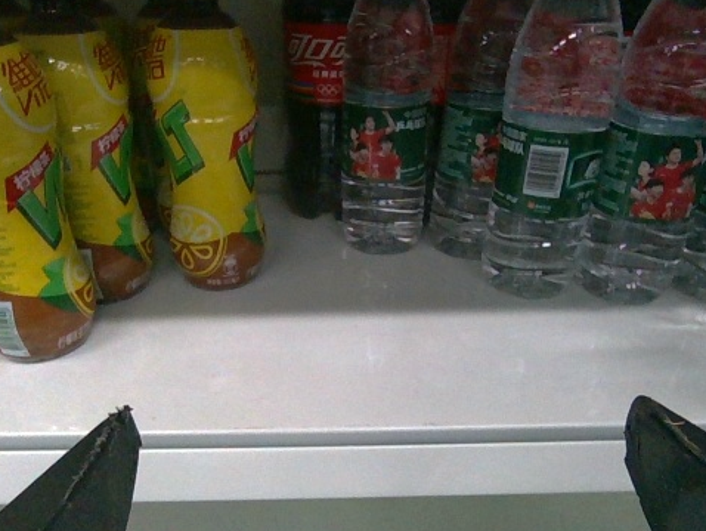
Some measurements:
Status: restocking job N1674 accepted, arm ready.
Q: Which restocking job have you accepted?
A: I have accepted restocking job N1674.
Q: I'd like to know how much farther the spot at (485, 241) is than the shelf at (312, 407) from where the camera is.
A: 11.8 cm
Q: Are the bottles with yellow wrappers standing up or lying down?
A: Standing upright.
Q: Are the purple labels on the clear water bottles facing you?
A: The labels are green, not purple.
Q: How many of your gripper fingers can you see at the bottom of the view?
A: Two gripper fingers are visible.
Q: Check whether the distance from the camera to the spot at (321, 178) exceeds 20 cm.
A: yes
